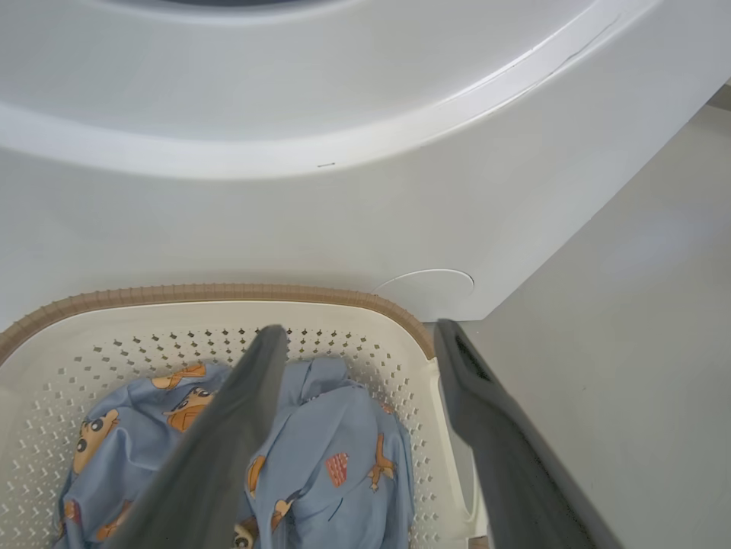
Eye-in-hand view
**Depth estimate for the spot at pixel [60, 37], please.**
Estimated at 14.8 cm.

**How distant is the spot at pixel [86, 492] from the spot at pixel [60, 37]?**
I'd say 26.2 cm.

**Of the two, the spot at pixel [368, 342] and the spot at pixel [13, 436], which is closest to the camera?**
The spot at pixel [13, 436] is in front.

